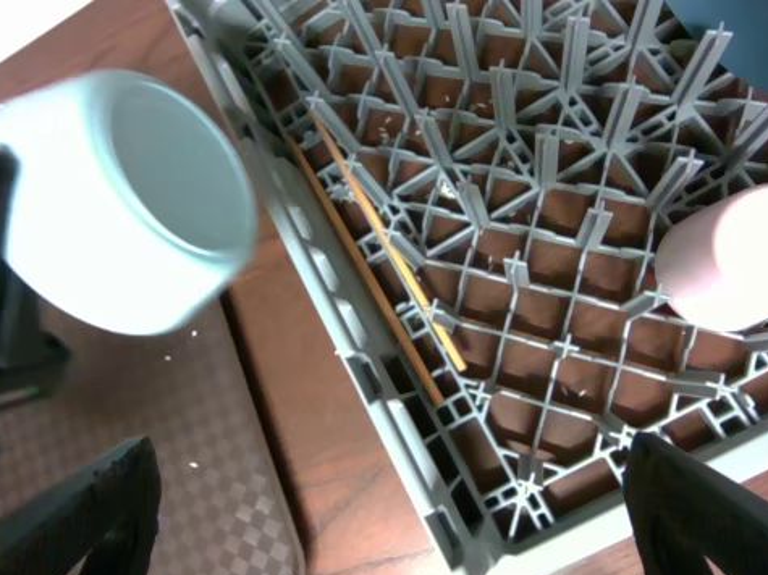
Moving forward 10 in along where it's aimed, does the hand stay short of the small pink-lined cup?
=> no
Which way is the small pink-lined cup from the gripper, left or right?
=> right
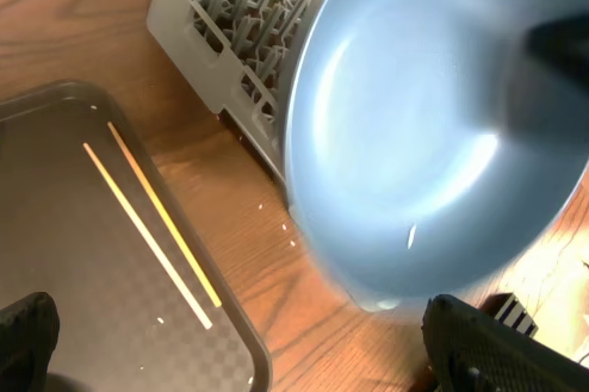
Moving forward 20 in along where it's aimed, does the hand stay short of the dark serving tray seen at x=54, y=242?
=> no
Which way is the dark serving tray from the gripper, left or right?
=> left
